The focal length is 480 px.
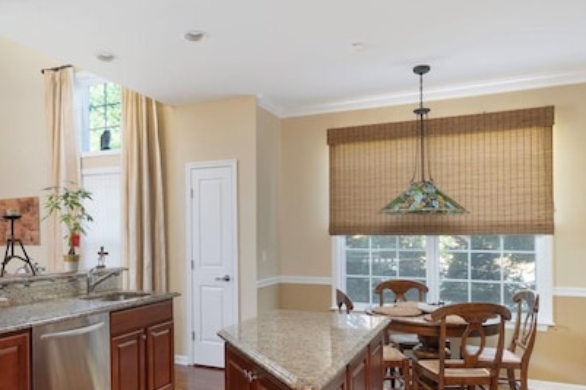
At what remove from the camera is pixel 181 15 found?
3178 mm

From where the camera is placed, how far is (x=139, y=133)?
5.30 metres

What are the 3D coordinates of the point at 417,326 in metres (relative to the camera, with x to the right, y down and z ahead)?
(0.87, 0.94, 3.46)

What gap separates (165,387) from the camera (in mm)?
3621

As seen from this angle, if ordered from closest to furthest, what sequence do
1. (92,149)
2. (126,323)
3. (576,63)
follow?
(126,323) → (576,63) → (92,149)

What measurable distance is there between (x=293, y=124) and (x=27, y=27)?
300 centimetres

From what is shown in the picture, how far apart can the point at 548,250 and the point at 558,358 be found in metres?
0.97

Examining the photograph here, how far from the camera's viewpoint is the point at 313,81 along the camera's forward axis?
4658 millimetres

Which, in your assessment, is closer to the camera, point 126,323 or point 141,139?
point 126,323

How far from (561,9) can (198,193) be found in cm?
342

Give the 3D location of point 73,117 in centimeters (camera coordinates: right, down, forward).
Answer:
(-290, -102, 608)

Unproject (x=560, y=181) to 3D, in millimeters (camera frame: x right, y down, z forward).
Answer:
(2349, -93, 4647)

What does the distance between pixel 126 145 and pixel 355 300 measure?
3.11 metres

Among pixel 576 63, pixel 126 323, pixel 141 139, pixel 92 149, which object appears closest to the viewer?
pixel 126 323

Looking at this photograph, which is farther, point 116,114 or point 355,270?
point 116,114

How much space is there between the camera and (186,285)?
5.10m

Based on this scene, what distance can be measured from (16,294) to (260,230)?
2.52 metres

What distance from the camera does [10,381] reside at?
90.5 inches

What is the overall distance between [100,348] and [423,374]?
227 centimetres

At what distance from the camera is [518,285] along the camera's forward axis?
4.69 meters

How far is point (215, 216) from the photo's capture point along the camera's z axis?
5037mm

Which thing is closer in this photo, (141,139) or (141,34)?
(141,34)

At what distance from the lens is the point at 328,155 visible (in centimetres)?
537
